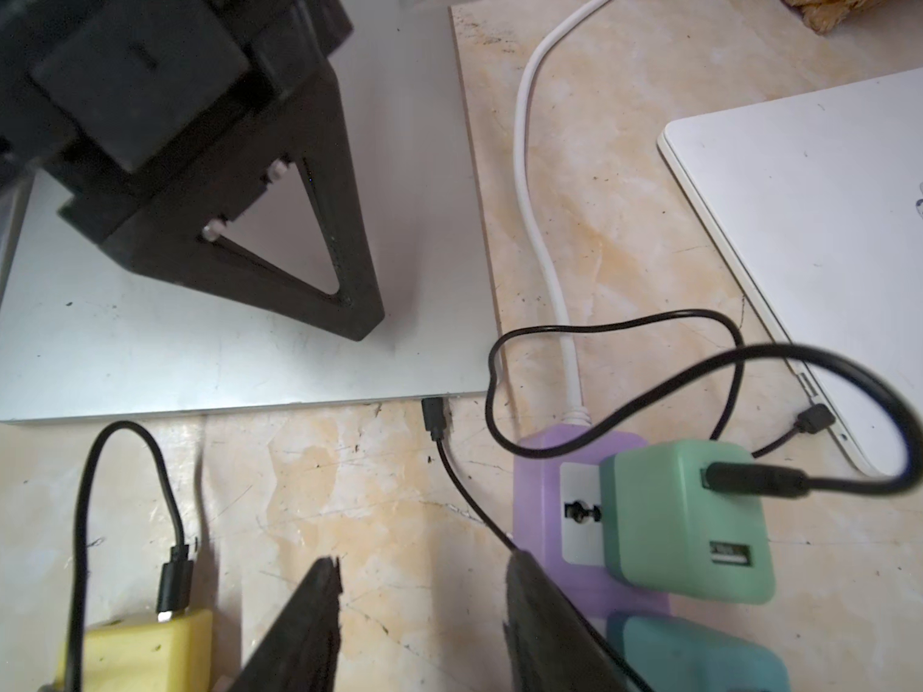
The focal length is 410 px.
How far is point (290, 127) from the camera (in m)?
0.100
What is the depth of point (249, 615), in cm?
15.8
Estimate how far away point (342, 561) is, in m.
0.168
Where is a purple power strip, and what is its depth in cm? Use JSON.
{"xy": [602, 596], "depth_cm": 14.5}
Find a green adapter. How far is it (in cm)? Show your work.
Pixel: (683, 533)
Edge pixels: (603, 534), (763, 517)
Apparent size = √((763 - 603)² + (534 - 517)²) = 161 px
Physical size ≈ 4.8 cm
Depth = focal length · physical size / apparent size = 410 · 4.8 / 161 = 12.2 cm
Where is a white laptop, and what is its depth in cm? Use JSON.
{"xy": [841, 186], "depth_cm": 25.7}
